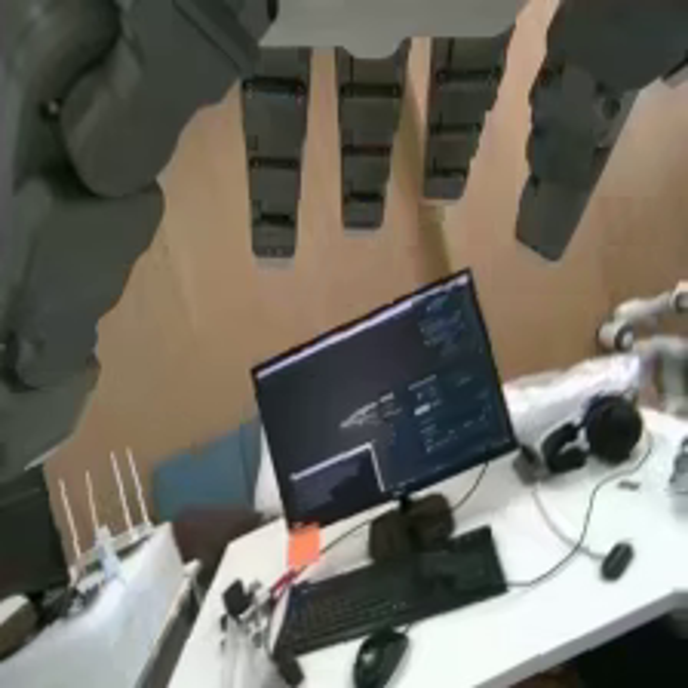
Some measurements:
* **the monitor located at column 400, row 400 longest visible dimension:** 54.0 cm
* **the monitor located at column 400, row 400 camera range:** 96.2 cm
